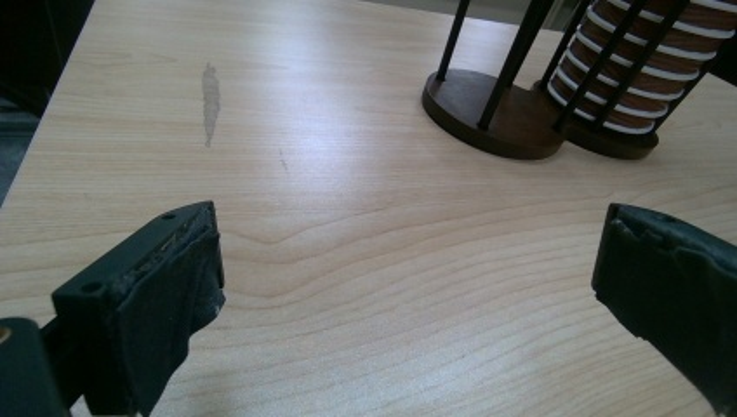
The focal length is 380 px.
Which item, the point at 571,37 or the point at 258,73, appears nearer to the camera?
the point at 258,73

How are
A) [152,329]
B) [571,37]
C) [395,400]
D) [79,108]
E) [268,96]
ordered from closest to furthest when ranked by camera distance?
[152,329], [395,400], [79,108], [268,96], [571,37]

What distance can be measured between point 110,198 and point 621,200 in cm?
28.2

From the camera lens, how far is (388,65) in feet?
1.04

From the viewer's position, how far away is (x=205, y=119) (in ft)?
0.67

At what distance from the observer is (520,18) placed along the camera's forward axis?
172.7 centimetres

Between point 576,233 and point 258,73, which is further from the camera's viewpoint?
point 258,73

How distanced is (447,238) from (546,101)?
7.66 inches

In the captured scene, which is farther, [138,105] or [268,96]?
[268,96]

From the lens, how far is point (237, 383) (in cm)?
11.2

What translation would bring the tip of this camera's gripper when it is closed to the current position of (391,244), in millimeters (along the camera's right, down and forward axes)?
(1, 8, 54)

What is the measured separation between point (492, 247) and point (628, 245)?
10.4 cm

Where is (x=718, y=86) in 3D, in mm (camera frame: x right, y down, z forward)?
(509, -179, 546)

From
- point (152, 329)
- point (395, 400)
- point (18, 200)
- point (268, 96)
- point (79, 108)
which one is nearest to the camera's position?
point (152, 329)

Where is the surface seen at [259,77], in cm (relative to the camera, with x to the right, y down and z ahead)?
(-7.3, -8.8, 25.2)

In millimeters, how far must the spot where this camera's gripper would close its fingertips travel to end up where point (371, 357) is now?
46

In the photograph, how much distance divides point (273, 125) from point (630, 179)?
24.6 centimetres

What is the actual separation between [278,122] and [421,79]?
0.478 ft

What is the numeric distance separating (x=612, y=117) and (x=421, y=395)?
25.7 cm

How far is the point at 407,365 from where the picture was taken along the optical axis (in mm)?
128

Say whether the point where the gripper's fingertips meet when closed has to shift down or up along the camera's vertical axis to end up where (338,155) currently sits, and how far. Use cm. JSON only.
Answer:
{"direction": "up", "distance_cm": 3.7}

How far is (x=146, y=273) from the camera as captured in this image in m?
0.06

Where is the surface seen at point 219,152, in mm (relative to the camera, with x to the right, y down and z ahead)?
(-74, -28, 188)

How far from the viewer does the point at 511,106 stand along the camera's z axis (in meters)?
0.28

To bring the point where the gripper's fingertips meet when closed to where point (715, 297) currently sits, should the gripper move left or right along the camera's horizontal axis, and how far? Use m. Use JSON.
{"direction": "right", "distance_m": 0.048}

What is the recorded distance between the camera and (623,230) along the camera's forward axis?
0.08 meters

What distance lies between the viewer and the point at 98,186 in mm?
154
